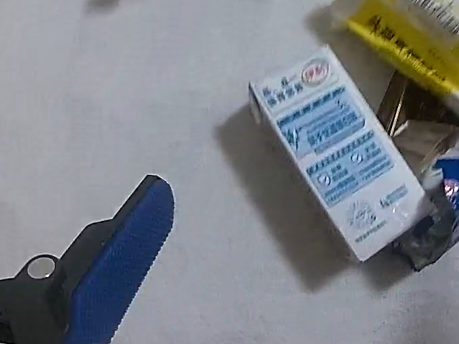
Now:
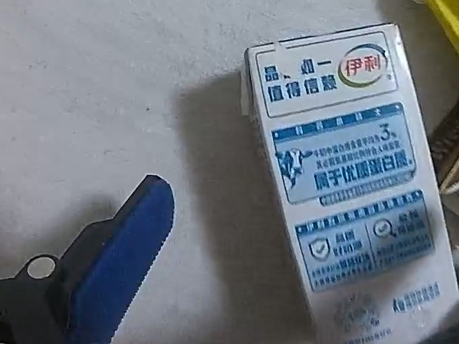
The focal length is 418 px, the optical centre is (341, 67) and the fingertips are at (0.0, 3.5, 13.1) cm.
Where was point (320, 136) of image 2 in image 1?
[303, 117]
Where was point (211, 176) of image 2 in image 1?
[251, 171]
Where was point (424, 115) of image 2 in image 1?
[363, 89]
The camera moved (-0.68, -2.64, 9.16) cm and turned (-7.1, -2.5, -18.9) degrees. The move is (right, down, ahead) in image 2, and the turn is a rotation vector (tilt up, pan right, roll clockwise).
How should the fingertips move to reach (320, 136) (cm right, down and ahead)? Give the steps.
In image 1: (303, 117)
Lens distortion: small
Without the rotation = (303, 117) rotated by (7.1, 2.5, 18.9) degrees = (316, 54)
Shift in y = 54 - 136 = -82 px
Pixels from centre = 54 - 67 = -13 px
Depth = (focal length * move down - pixels from centre * move ahead) / shift = (418 * (-2.64) - (-13) * 9.16) / (-82) = (-1103.52 - (-119.08)) / (-82) = -984.44 / (-82) = 12.0 cm
Right of the camera = (x - centre x) * depth / focal length = (320 - 341) * 12.0 / 418 = -0.6 cm
Down from the camera = (y - centre y) * depth / focal length = (136 - 67) * 12.0 / 418 = 2.0 cm
From the fingertips = (right, down, depth) - fingertips = (-0.6, 2.0, 12.0) - (0.0, 3.5, 13.1) = (-0.6, -1.5, -1.1) cm
Between the fingers? maybe
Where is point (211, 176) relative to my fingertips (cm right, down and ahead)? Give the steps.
In image 1: (251, 171)
Lens distortion: significant, but it mostly cancels in the depth
Without the rotation = (251, 171) rotated by (7.1, 2.5, 18.9) degrees = (251, 87)
Shift in y = 87 - 176 = -89 px
Pixels from centre = 87 - 67 = 20 px
Depth = (focal length * move down - pixels from centre * move ahead) / shift = (418 * (-2.64) - 20 * 9.16) / (-89) = (-1103.52 - 183.2) / (-89) = -1286.72 / (-89) = 14.5 cm
Right of the camera ~ -4.7 cm
Down from the camera ~ 4.0 cm
From the fingertips = (right, down, depth) - fingertips = (-4.7, 4.0, 14.5) - (0.0, 3.5, 13.1) = (-4.7, 0.5, 1.4) cm
Between the fingers? maybe
